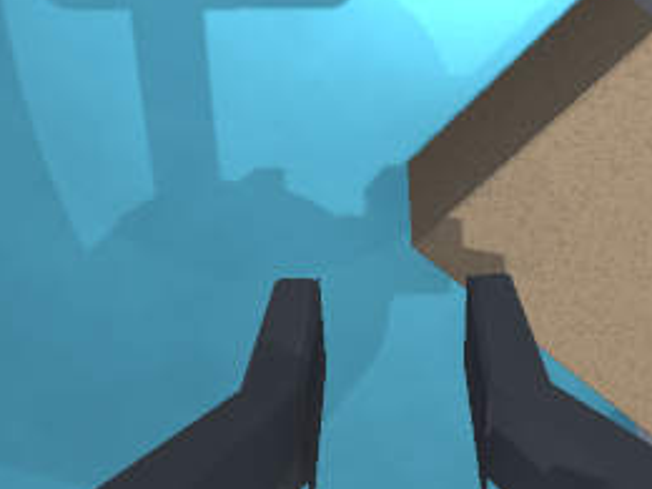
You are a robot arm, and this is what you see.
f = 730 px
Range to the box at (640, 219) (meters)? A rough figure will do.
0.15 m, roughly.
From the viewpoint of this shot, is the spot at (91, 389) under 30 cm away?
yep
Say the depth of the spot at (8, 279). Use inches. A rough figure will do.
It's 9 in away.
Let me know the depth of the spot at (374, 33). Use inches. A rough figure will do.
That's 7 in.
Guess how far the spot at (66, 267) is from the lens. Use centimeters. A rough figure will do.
That's 23 cm.
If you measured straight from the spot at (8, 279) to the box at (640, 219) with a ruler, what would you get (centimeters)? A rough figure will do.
About 18 cm apart.
